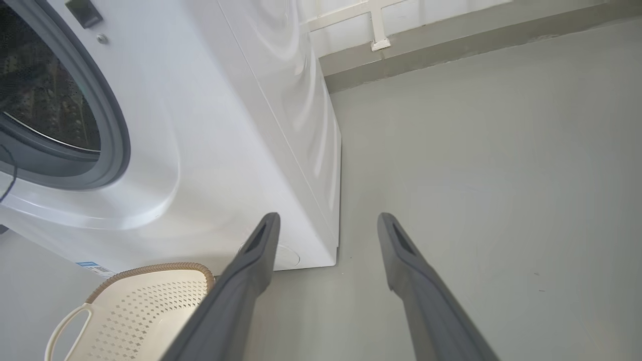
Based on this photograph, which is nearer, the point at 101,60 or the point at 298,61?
the point at 101,60

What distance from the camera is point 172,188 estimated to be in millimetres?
316

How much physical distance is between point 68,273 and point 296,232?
81.0cm

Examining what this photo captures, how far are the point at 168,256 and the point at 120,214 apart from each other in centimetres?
11.6

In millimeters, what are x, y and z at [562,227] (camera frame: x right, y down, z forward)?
(375, 79, 371)

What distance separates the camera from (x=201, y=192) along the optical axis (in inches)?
12.03

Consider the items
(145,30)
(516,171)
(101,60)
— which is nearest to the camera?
(145,30)

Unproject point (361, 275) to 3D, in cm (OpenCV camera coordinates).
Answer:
(6.9, 17.0, 42.8)

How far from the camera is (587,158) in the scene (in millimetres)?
429

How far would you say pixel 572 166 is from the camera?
0.430 metres

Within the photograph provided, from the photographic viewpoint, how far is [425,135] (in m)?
0.610

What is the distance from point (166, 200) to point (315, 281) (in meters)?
0.280

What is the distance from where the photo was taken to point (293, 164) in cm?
31.5

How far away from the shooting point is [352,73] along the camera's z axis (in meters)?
0.861

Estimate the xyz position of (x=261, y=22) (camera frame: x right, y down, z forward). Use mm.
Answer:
(-69, -177, 278)

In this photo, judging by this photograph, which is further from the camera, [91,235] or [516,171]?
[516,171]

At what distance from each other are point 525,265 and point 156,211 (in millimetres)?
548

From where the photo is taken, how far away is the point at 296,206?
0.315 meters

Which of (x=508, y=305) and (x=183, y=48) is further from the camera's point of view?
(x=508, y=305)

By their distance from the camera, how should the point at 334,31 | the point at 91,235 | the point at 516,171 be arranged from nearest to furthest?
the point at 91,235, the point at 516,171, the point at 334,31

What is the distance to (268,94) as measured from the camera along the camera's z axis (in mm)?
276

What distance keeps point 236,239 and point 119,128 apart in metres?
0.214

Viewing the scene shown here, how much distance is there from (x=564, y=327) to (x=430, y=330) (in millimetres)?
395
